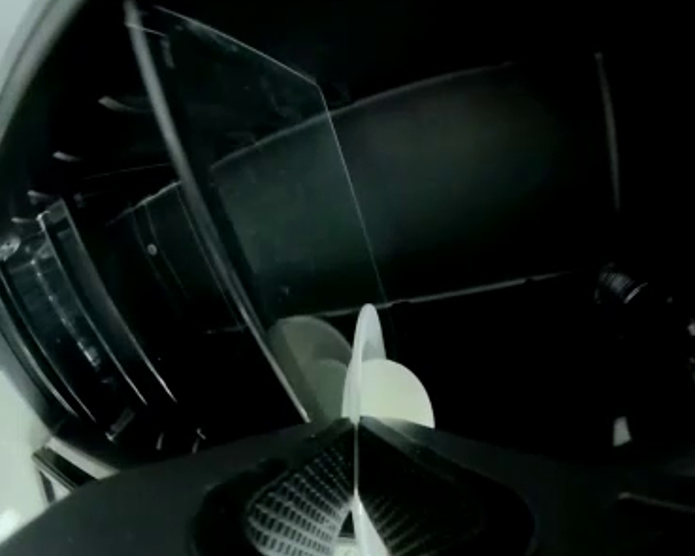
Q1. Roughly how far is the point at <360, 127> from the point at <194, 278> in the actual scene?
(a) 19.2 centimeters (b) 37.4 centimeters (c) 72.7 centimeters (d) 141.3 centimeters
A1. (b) 37.4 centimeters

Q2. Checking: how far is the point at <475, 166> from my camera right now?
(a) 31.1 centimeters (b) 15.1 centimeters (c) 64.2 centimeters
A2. (a) 31.1 centimeters

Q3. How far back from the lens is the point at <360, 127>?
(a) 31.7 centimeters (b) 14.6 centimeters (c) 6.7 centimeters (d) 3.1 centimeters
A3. (a) 31.7 centimeters

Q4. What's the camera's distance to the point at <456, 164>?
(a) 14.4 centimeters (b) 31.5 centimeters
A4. (b) 31.5 centimeters

